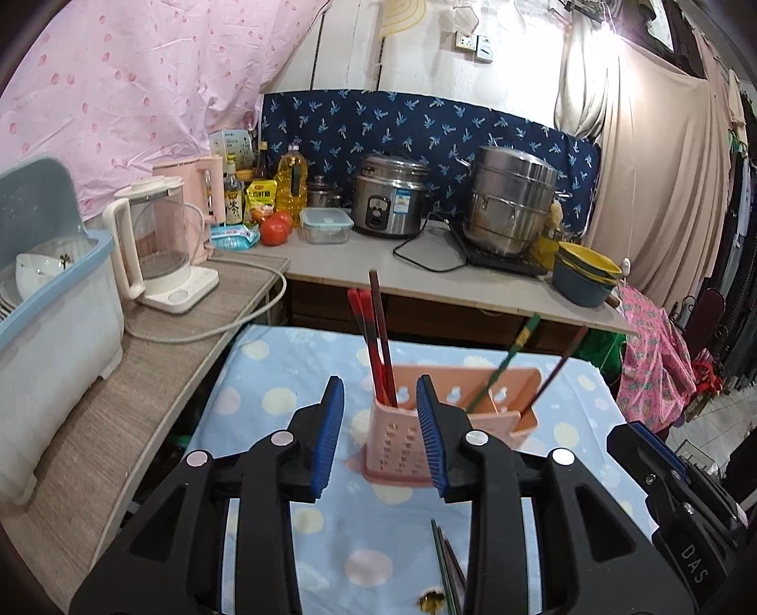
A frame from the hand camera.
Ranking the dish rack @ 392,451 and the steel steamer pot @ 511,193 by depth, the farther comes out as the steel steamer pot.
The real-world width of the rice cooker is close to 22.5 cm.
